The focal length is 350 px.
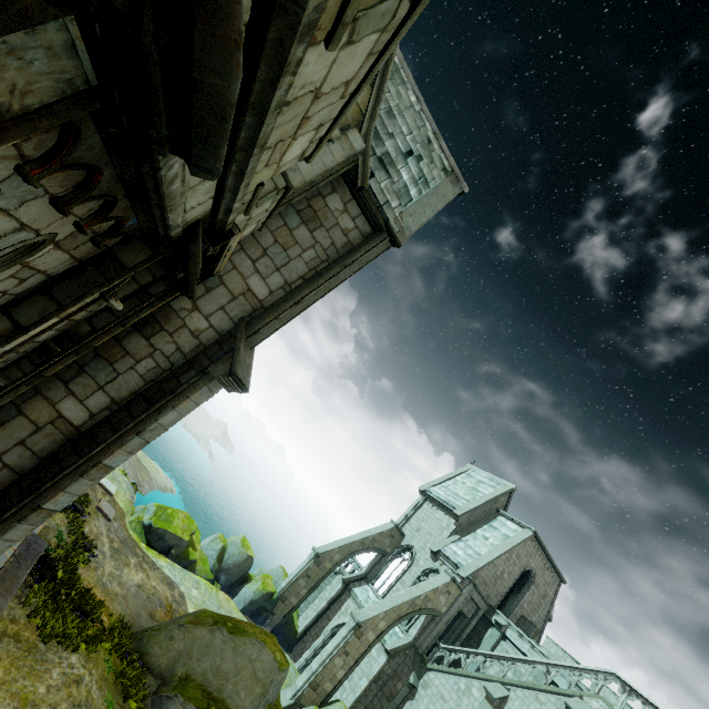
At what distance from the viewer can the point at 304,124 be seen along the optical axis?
3.28m

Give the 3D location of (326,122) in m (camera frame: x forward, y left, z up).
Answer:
(3.64, 0.29, 2.38)

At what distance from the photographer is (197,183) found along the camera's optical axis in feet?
9.80

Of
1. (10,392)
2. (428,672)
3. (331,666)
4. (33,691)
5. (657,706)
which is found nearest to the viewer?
(10,392)

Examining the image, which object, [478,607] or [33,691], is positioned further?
[478,607]

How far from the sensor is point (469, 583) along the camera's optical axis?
23688 mm

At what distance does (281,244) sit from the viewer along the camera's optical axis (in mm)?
8797

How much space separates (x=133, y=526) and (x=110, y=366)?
16.7 m

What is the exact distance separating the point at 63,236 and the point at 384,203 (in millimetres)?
8220

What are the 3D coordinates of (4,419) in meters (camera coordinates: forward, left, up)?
(6.76, 6.67, -1.24)

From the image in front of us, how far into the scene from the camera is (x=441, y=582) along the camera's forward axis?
22.9 m

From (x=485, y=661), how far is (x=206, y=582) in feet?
60.0

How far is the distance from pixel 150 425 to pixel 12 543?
3175 mm

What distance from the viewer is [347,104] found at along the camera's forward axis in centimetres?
345

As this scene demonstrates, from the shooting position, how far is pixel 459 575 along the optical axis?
79.0 feet

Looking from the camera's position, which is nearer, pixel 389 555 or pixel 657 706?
pixel 657 706

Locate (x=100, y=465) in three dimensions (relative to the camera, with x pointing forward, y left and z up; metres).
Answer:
(7.15, 5.13, -2.25)

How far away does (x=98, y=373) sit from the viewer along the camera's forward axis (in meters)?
7.34

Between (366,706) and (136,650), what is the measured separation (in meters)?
15.4

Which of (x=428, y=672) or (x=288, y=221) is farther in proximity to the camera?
(x=428, y=672)

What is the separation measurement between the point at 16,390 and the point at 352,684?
25594mm

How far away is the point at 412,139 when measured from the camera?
11.6m

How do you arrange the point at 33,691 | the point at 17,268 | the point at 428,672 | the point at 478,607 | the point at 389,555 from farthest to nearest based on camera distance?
the point at 389,555 > the point at 478,607 > the point at 428,672 > the point at 33,691 > the point at 17,268
